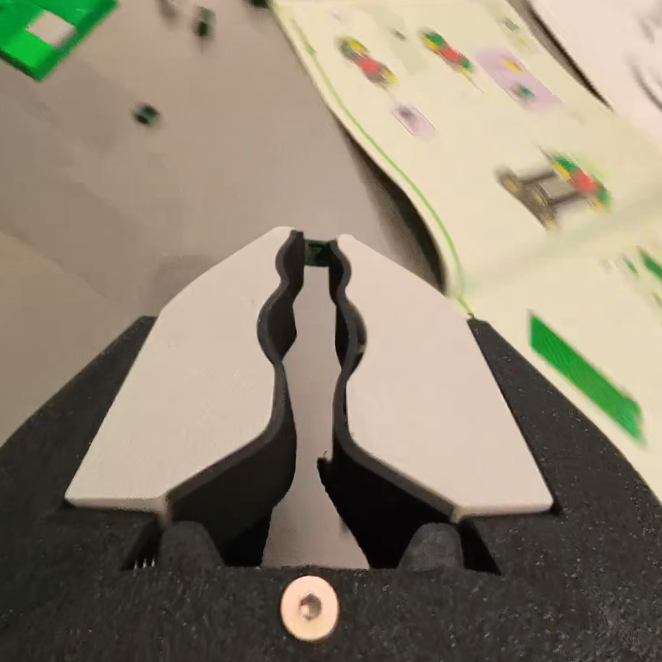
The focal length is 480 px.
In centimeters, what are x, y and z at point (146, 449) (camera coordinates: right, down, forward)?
(-2.7, 1.6, 7.1)

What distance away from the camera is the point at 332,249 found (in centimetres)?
11.5

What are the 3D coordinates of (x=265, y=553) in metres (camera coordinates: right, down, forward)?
(-0.021, 0.067, 0.159)

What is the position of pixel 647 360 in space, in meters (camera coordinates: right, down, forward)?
(0.146, 0.011, 0.234)

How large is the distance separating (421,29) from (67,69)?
0.655ft

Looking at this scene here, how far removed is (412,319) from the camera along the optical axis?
0.311 ft

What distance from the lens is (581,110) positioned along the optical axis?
0.279 metres

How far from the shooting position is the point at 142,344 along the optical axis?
0.087 m

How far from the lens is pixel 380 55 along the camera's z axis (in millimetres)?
255

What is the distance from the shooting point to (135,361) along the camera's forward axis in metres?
0.084

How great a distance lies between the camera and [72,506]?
2.54 inches

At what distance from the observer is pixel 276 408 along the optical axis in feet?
0.253

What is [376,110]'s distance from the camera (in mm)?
236
